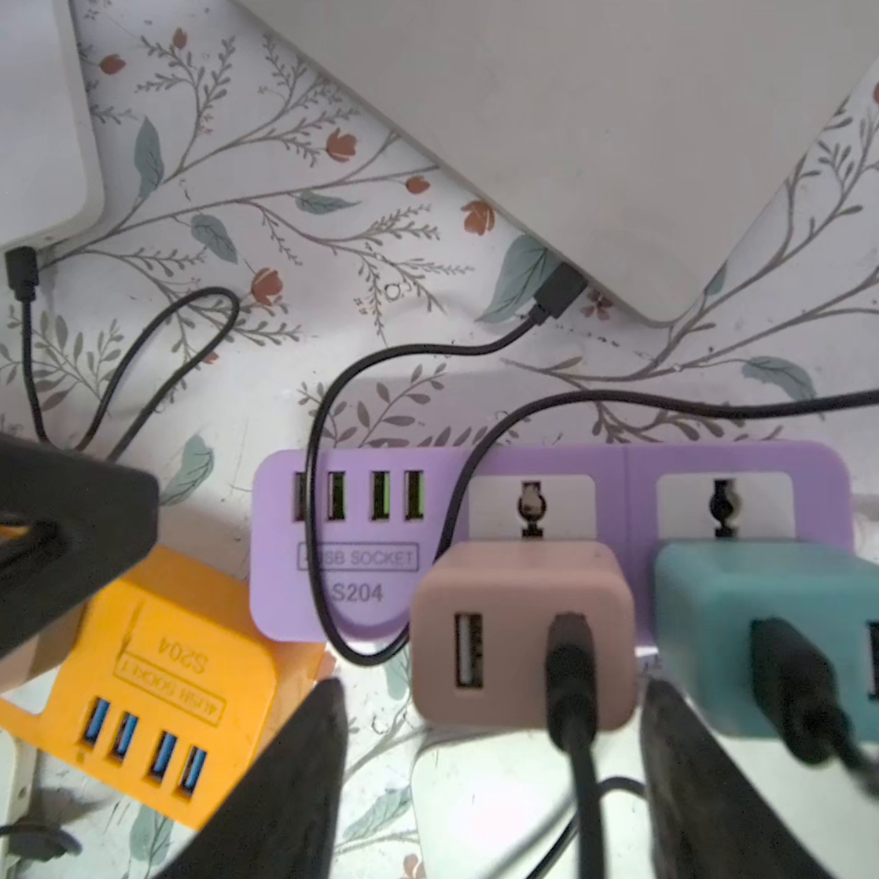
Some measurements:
gripper advance needed to reach the teal charger at column 864, row 611 (mm)	7
the plugged-in pink charger at column 497, row 588 camera distance (mm)	102
planar TCP move to the plugged-in pink charger at column 497, row 588 (mm)	right 0, up 14
the purple power strip at column 376, row 555 along-axis offset from fingertips (mm)	50
shift to point the fingers at the teal charger at column 864, row 611 (mm)	right 65, up 17
